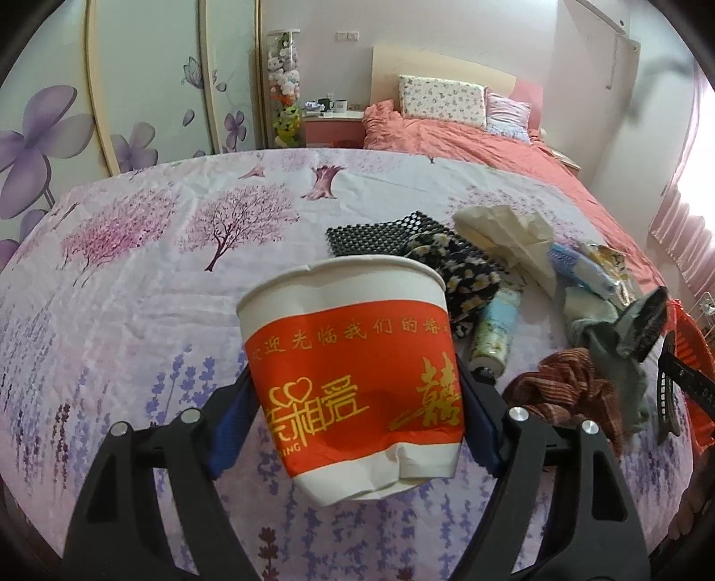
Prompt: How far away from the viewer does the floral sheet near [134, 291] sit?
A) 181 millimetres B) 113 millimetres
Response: A)

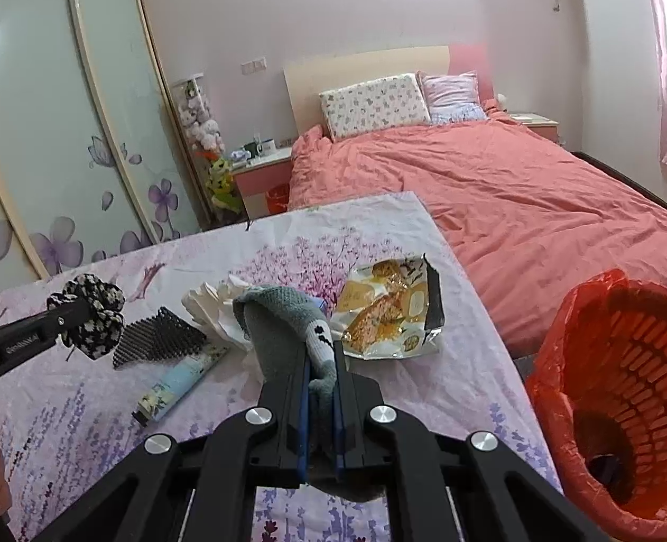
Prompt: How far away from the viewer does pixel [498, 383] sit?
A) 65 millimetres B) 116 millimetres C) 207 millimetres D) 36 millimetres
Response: C)

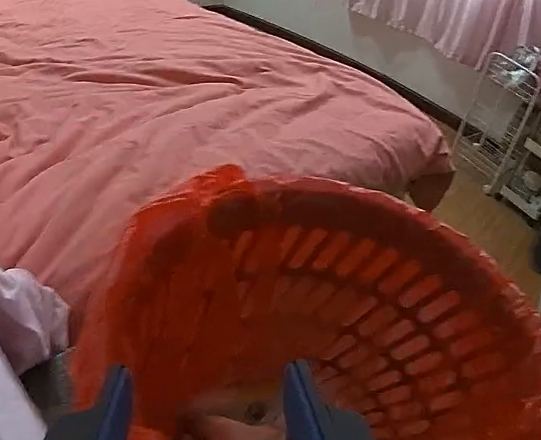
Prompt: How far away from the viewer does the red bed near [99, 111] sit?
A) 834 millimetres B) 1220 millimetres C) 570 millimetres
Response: A)

